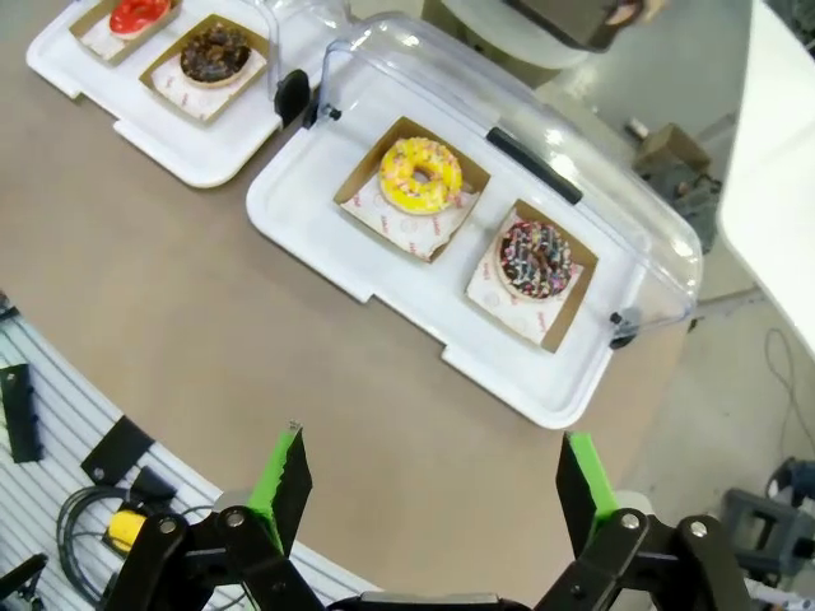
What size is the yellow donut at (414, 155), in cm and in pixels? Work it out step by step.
True size ≈ 9.3 cm
Opposite edges: (380, 176), (461, 176)
Apparent size = 461 - 380 = 81 px
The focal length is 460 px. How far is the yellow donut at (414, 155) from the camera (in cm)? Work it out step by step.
Distance = focal length * true size / apparent size = 460 * 9.3 / 81 = 52.8 cm
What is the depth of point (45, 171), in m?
0.444
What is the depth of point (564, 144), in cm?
36.2
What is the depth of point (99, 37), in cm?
47.3
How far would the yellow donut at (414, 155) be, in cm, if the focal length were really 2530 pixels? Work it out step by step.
Distance = focal length * true size / apparent size = 2530 * 9.3 / 81 = 290.5 cm
